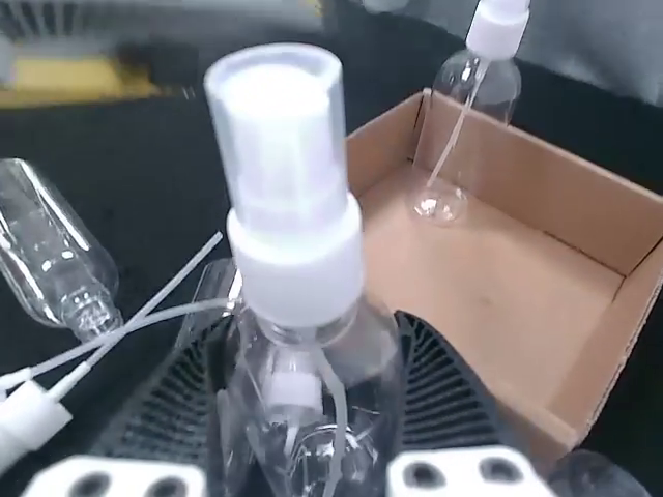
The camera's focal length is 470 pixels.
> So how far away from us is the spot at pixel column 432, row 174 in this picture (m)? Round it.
0.28 m.
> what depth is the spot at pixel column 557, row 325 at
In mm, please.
225 mm.
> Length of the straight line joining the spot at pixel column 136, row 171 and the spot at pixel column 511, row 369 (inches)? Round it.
9 in.
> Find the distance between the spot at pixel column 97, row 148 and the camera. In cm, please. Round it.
29 cm.
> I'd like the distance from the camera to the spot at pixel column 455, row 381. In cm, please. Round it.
10 cm.
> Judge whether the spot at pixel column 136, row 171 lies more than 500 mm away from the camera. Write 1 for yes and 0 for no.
0
